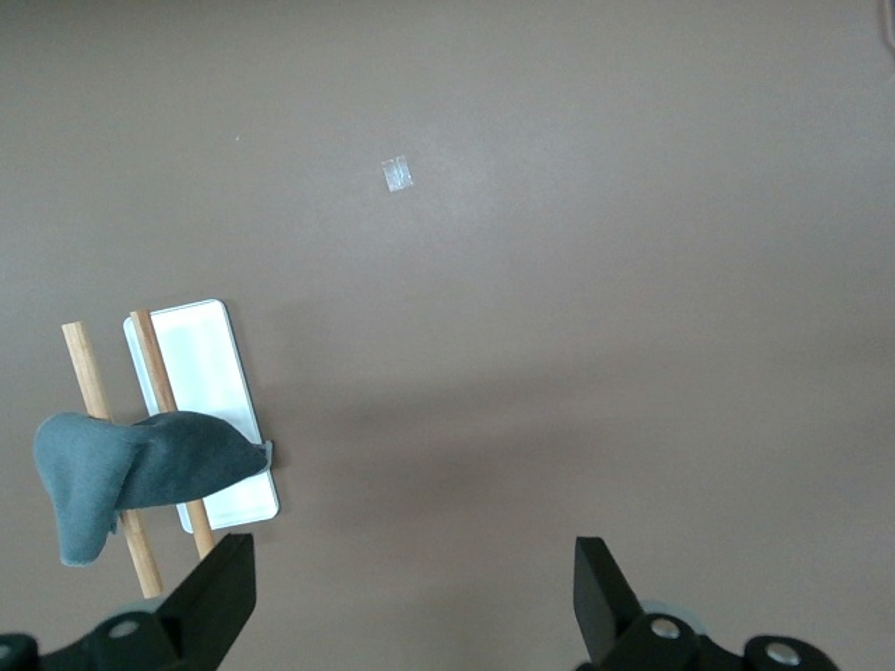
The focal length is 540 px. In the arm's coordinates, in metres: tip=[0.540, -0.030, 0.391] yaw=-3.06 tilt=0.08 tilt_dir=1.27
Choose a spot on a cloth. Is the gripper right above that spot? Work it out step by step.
Cloth: at (101, 469)
Spot straight below the gripper: (453, 340)
Error right in the picture ≈ -0.263 m
Error up in the picture ≈ -0.069 m
Picture right, in the arm's axes = (cos(yaw), sin(yaw)) = (cos(-3.06), sin(-3.06)) = (-0.997, -0.082)
Picture up, in the arm's axes = (-sin(yaw), cos(yaw)) = (0.082, -0.997)
Move = error right × picture right + error up × picture up = -0.263 × (-0.997, -0.082) + (-0.069) × (0.082, -0.997) = (0.257, 0.090) m
Goal = tip + move = (0.540, -0.030) + (0.257, 0.090) = (0.797, 0.060) m
Distance to move = √(0.257² + 0.090²) = 0.272 m
Lined up (within 0.02 m)? 0.272 ≥ 0.02, so no
